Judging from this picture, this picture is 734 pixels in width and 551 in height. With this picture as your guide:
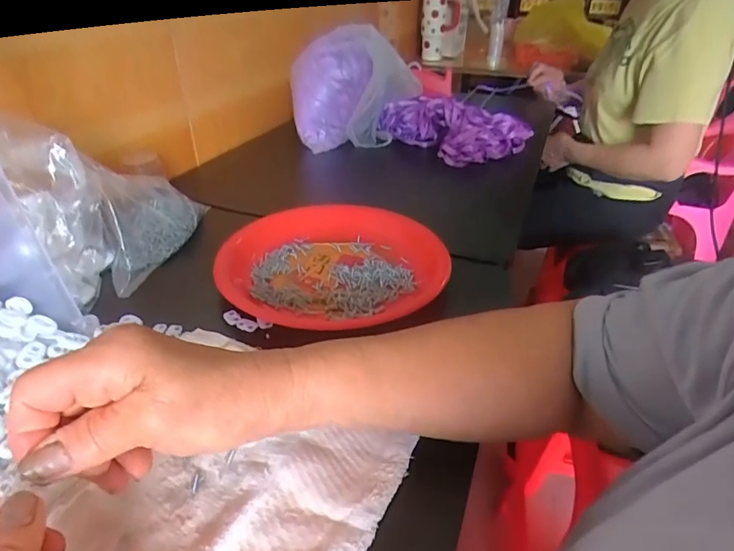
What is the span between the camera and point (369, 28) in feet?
2.390

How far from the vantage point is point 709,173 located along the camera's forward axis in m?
1.613

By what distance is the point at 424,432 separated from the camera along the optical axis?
299mm

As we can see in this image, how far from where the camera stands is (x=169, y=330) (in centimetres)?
41.8

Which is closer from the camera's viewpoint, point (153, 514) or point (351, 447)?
point (153, 514)

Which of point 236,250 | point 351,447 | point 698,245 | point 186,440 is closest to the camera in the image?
point 186,440

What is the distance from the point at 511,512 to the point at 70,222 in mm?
876

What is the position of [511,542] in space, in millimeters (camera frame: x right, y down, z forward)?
(271, 501, 893)

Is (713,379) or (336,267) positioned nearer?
(713,379)

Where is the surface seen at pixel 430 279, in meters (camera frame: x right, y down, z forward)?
(0.065, 0.004, 0.487)

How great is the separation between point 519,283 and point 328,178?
0.761 meters

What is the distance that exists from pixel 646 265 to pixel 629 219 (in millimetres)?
203

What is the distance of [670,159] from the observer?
1.002 m

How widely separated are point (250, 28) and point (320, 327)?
2.217 ft

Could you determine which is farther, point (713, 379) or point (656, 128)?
point (656, 128)

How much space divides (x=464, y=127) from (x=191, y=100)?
2.335ft

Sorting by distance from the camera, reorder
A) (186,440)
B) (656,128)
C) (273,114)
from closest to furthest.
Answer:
(186,440) < (656,128) < (273,114)

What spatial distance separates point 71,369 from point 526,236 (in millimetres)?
1152

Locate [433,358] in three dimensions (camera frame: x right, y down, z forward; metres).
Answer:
(0.041, 0.052, 0.297)

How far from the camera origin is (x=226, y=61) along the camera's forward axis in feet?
3.235

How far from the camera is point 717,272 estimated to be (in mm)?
256

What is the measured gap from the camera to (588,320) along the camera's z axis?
322 millimetres

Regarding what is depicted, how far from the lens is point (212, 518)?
0.273m
